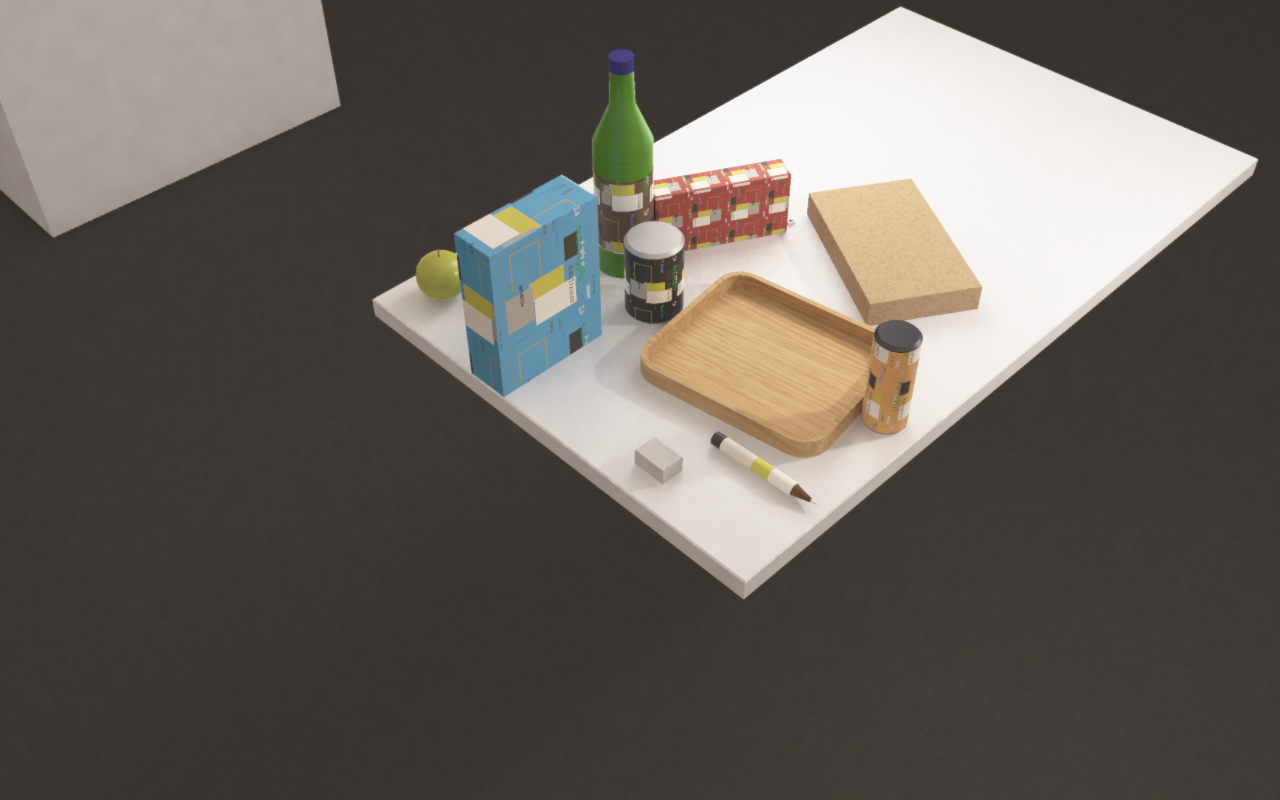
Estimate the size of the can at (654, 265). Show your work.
Actual size ≈ 12.6 cm
Edges: (654, 221), (654, 323)
Size in pixels = 323 - 221 = 102 px
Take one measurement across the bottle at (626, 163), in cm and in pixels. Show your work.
Actual size ≈ 7.3 cm
Edges: (593, 163), (653, 163)
Size in pixels = 653 - 593 = 60 px
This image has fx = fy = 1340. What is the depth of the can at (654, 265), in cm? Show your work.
Distance from the camera = focal length · actual size / size in pixels = 1340 · 12.6 / 102 = 165.5 cm
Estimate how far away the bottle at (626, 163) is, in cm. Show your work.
Distance from the camera = focal length · actual size / size in pixels = 1340 · 7.3 / 60 = 163.0 cm
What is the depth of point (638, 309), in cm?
165.9
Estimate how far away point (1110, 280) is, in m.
1.732
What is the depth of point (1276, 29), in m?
3.499
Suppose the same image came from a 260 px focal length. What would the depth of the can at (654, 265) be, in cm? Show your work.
Distance from the camera = focal length · actual size / size in pixels = 260 · 12.6 / 102 = 32.1 cm
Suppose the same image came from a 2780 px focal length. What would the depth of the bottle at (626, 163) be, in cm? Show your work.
Distance from the camera = focal length · actual size / size in pixels = 2780 · 7.3 / 60 = 338.2 cm
